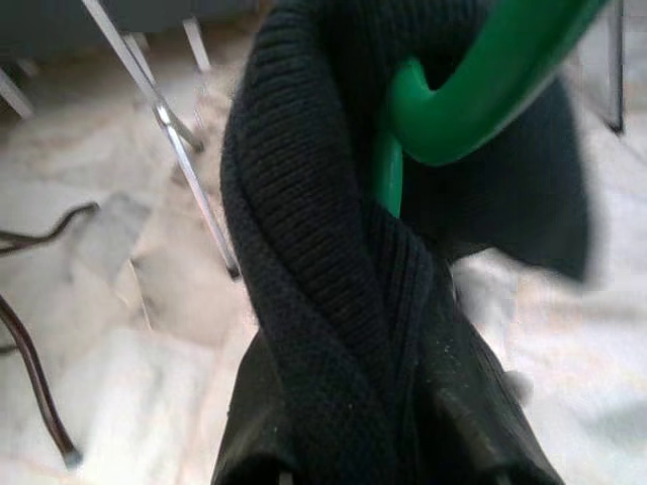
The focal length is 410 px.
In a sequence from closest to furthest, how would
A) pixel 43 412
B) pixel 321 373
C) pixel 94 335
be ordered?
pixel 321 373, pixel 43 412, pixel 94 335

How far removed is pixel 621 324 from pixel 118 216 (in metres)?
1.14

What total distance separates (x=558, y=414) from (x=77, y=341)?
940 millimetres

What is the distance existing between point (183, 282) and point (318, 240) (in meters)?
0.89

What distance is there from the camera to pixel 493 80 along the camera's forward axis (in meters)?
0.06

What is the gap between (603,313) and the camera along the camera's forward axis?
82.2cm

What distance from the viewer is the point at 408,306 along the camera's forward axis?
2.44 inches

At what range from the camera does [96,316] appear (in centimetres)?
85.4

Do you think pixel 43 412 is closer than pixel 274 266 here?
No

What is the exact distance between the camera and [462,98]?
0.06 m

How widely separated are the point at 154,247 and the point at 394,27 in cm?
96.7

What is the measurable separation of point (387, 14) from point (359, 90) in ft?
0.04

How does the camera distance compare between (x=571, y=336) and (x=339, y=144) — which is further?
(x=571, y=336)

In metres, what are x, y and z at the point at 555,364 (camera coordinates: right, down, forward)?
(0.444, 0.227, 0.770)

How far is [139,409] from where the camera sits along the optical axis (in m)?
0.76

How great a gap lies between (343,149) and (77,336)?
3.115ft

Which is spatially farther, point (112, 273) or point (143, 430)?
point (112, 273)

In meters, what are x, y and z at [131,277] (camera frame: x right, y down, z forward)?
(-0.425, 0.071, 0.899)

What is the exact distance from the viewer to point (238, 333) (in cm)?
82.6

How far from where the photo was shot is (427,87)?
62 mm

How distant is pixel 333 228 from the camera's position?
5.8 centimetres

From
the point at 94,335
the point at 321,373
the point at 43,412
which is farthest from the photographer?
the point at 94,335

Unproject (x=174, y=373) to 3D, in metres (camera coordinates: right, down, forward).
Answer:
(-0.290, 0.250, 0.788)
